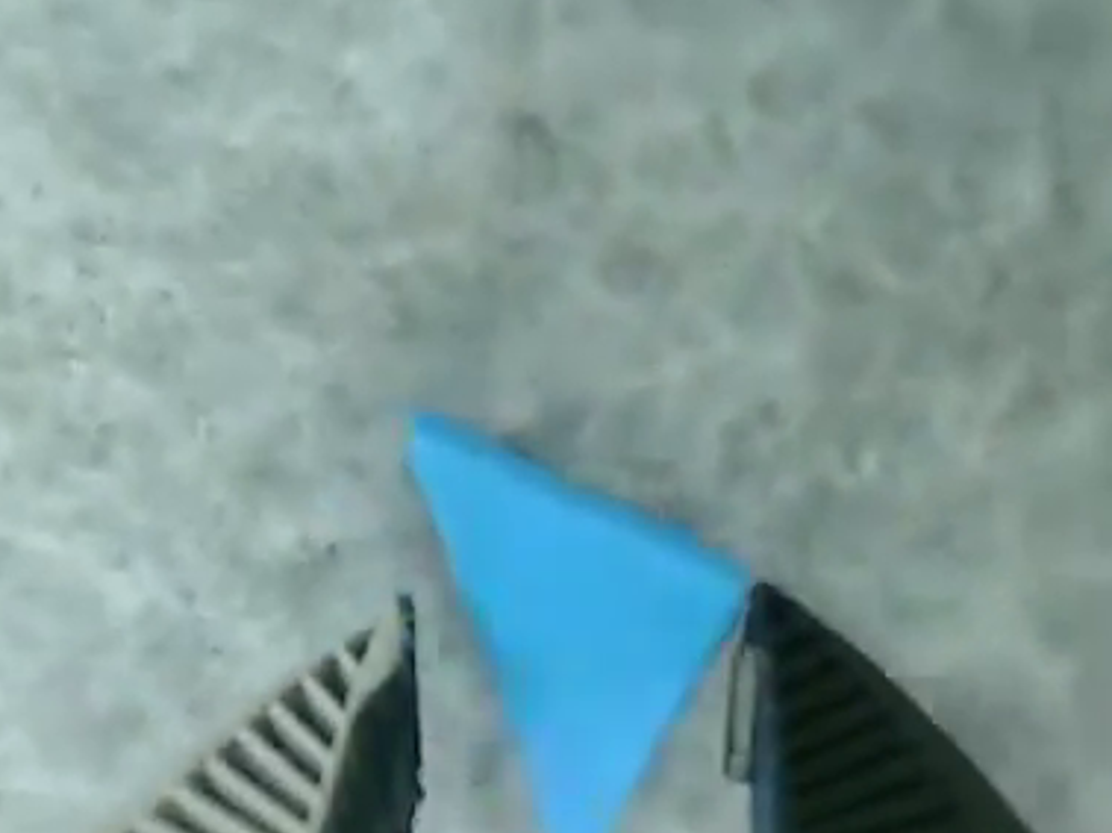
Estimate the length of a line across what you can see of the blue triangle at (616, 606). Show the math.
Real span ≈ 2.4 cm
Edge pixels: (487, 653), (739, 562)
Span in pixels = √((739 − 487)² + (653 − 562)²) = 268 px
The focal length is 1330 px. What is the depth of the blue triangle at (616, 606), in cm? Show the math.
Distance = focal length × real span / span in pixels = 1330 × 2.4 / 268 = 11.9 cm
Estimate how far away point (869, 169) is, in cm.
10.8
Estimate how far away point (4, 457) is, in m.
0.114
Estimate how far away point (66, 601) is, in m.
0.118
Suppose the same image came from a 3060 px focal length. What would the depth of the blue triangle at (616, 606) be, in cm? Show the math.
Distance = focal length × real span / span in pixels = 3060 × 2.4 / 268 = 27.4 cm
